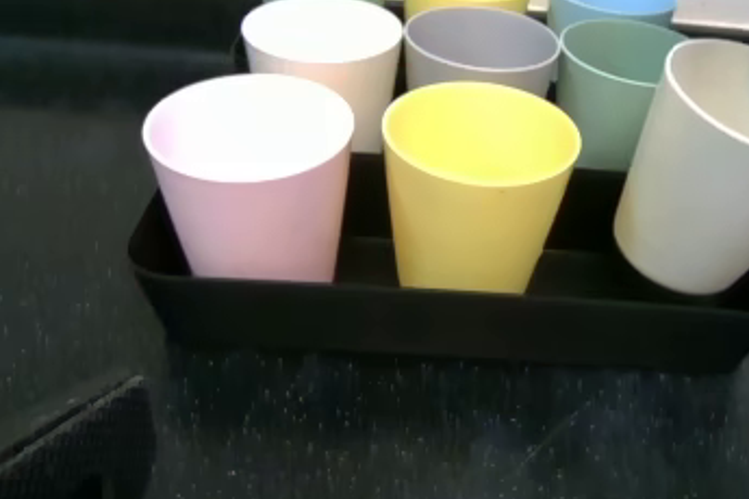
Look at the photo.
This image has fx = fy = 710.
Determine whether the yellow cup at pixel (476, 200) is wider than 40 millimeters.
yes
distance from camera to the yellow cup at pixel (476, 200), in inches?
9.7
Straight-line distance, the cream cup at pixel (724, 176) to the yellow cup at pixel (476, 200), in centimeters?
8.6
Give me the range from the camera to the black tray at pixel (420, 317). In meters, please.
0.273
